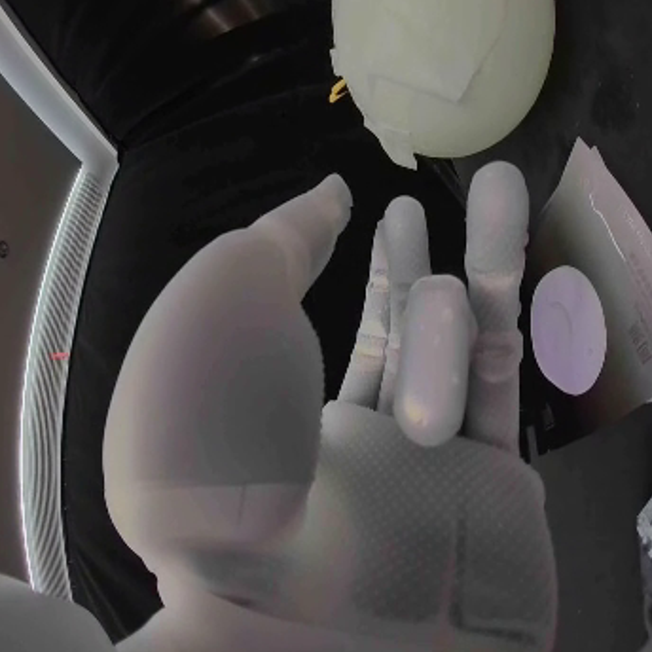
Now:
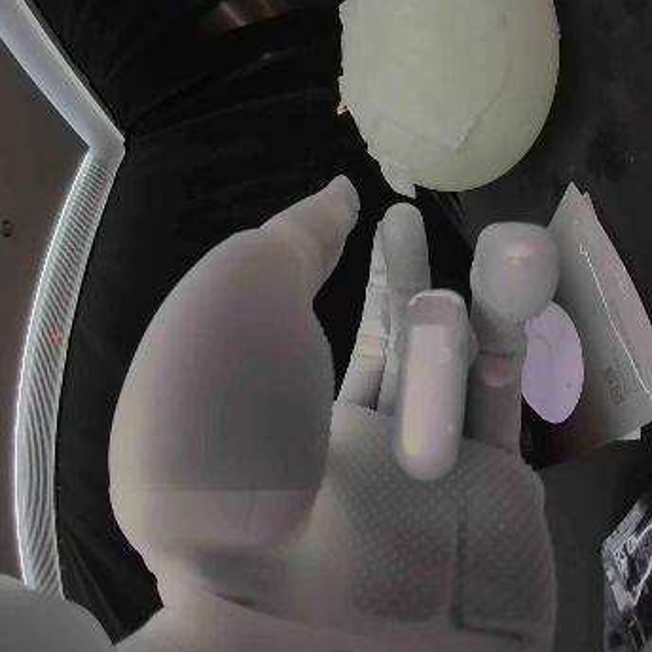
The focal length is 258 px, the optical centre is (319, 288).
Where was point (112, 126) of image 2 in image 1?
[104, 140]
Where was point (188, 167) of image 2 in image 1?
[182, 175]
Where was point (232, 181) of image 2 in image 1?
[226, 185]
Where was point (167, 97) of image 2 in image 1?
[158, 108]
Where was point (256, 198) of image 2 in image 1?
[252, 199]
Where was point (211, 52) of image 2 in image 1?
[199, 58]
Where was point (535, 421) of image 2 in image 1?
[555, 396]
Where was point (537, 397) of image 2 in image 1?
[556, 369]
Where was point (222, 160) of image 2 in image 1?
[216, 165]
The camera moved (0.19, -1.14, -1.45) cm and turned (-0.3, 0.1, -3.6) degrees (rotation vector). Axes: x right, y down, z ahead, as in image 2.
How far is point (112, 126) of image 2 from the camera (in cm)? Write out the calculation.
In image 1: (104, 140)
Lens distortion: too large to triangulate
Estimated depth: about 130.1 cm
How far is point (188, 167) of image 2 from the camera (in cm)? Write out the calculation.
In image 1: (182, 175)
Lens distortion: too large to triangulate
Estimated depth: about 114.5 cm
